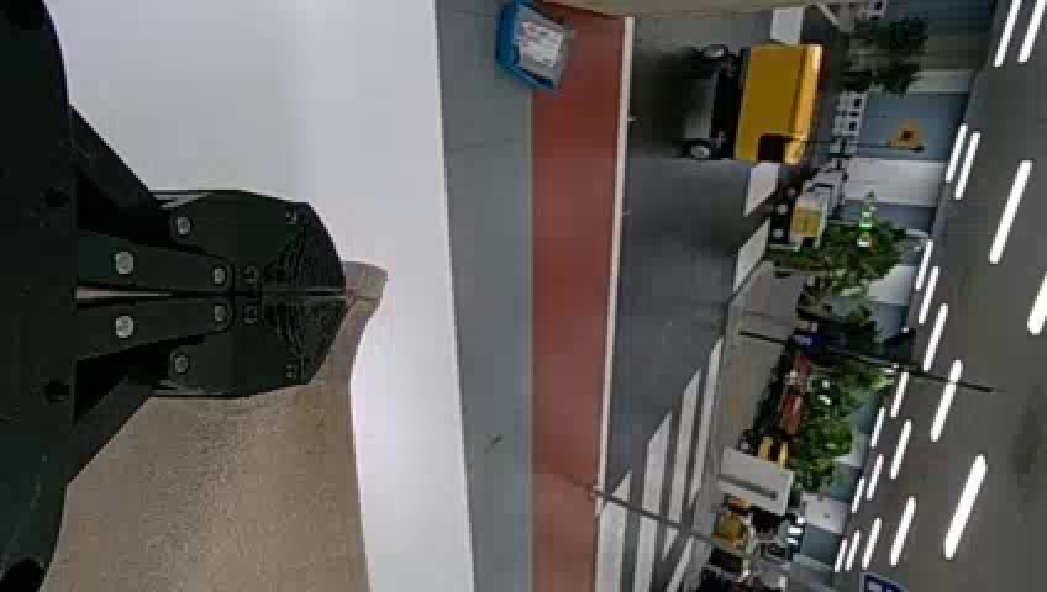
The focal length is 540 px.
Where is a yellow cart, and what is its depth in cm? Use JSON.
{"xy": [779, 102], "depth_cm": 334.0}
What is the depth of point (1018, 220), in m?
6.104
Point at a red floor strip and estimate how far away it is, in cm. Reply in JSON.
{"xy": [571, 260], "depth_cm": 268.1}
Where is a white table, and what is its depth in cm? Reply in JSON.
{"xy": [260, 112], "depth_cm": 36.3}
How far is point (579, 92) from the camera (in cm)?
241.1
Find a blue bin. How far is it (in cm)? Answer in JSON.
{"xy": [509, 43], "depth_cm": 177.2}
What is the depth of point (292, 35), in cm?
37.1
